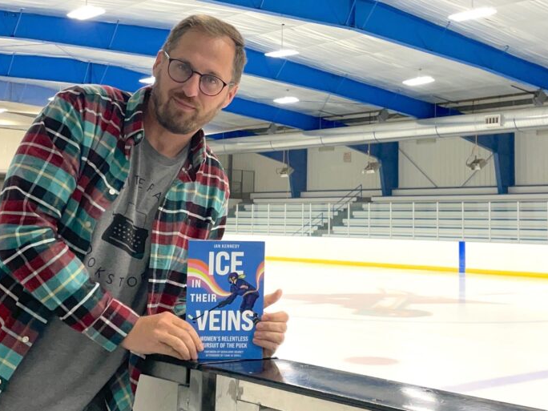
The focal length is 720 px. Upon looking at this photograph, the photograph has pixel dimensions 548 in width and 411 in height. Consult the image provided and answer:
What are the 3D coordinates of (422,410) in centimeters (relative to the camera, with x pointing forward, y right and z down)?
(110, 23, 31)

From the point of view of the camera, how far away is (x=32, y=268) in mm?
1403

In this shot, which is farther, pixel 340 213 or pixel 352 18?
pixel 340 213

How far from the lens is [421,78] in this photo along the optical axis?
53.1 ft

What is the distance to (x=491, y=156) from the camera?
22054 millimetres

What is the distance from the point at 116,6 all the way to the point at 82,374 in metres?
12.1

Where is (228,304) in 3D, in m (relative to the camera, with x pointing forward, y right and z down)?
(1.51, -0.10, 0.21)

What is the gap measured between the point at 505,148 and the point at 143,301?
21.4 metres

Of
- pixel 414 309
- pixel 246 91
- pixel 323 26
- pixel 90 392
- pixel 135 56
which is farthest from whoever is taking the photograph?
pixel 246 91

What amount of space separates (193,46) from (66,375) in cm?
78

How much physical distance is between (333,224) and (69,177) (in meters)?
16.8

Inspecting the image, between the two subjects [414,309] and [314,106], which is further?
[314,106]

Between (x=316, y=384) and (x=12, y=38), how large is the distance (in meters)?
13.3

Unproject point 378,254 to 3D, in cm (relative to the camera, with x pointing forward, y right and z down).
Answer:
(1666, 243, 114)

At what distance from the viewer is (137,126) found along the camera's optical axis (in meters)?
1.58

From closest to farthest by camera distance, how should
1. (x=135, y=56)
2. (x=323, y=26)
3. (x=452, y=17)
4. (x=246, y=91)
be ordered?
(x=452, y=17), (x=323, y=26), (x=135, y=56), (x=246, y=91)

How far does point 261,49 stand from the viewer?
1552 centimetres

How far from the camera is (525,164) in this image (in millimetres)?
21540

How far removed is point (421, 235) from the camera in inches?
658

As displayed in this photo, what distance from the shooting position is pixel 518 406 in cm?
121

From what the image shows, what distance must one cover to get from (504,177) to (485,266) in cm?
744

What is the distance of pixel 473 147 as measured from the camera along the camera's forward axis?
22554 mm

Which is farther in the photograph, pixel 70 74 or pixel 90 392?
pixel 70 74
